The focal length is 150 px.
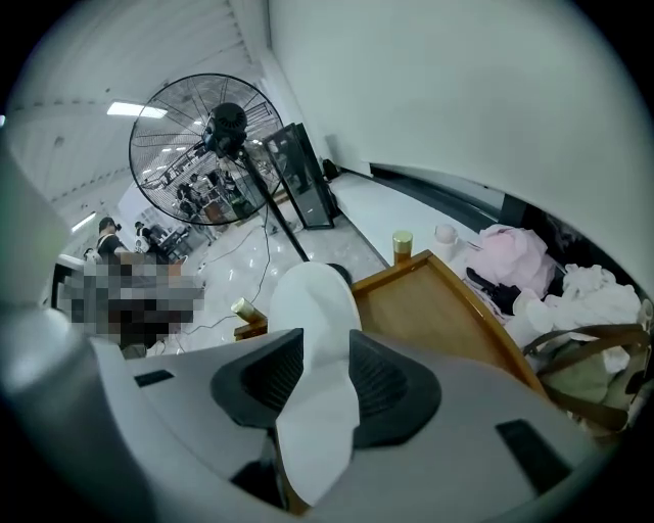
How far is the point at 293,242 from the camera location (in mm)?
804

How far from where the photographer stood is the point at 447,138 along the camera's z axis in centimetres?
32.9

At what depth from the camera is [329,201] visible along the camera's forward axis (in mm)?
1510

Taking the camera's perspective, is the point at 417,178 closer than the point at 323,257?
Yes

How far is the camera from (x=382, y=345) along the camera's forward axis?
7.9cm

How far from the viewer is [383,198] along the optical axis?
3.048ft

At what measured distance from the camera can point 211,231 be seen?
2.63 meters

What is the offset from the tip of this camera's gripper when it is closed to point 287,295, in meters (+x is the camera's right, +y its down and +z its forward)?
(-0.038, -0.009, 0.061)

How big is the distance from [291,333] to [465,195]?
900 millimetres

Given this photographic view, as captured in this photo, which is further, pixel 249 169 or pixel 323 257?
pixel 323 257

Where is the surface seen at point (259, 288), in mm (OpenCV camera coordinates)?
(-619, 287, 1310)

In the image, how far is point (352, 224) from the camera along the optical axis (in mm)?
1492

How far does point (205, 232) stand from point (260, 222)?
1304 millimetres

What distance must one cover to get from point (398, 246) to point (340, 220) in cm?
149.7

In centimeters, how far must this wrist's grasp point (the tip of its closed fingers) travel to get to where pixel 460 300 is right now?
15.3

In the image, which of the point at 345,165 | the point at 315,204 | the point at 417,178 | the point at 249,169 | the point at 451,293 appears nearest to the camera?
the point at 451,293

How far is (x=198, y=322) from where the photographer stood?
124.8 centimetres

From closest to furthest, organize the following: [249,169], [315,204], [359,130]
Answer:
[249,169] < [359,130] < [315,204]

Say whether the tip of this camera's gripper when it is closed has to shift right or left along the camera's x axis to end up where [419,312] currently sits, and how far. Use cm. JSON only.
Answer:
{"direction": "right", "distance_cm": 10.6}

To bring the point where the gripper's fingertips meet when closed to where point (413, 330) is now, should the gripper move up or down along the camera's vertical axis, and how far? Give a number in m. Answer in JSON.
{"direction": "down", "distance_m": 0.022}

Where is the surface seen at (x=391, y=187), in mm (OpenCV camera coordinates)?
(433, -469, 948)

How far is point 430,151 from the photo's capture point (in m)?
0.42

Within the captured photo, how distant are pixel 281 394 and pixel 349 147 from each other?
1.26 meters

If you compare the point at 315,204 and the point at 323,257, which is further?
the point at 315,204

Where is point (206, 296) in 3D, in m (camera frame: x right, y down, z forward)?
(-1.417, 0.469, 1.511)

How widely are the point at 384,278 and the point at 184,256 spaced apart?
3865mm

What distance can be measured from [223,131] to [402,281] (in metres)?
0.68
